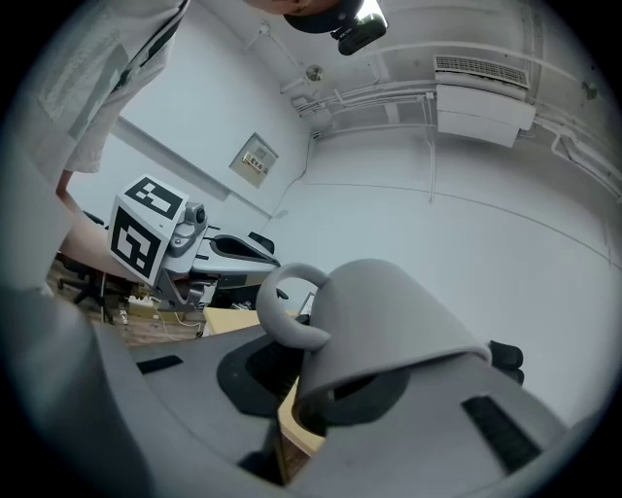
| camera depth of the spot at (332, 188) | 1.7 metres |
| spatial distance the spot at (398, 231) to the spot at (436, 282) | 0.5 metres |
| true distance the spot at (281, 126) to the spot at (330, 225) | 1.4 metres |
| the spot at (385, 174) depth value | 1.4 metres |
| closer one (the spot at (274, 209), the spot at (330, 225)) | the spot at (330, 225) |
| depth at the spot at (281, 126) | 1.6 metres |
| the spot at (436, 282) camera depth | 0.9 metres |
